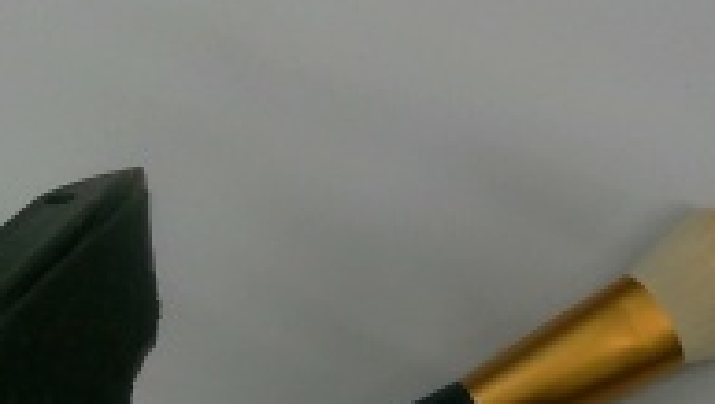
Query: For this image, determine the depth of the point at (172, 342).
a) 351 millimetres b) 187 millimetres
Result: b
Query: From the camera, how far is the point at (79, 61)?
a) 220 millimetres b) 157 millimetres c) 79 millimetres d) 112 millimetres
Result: a
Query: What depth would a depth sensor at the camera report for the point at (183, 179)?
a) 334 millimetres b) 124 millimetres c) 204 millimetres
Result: c
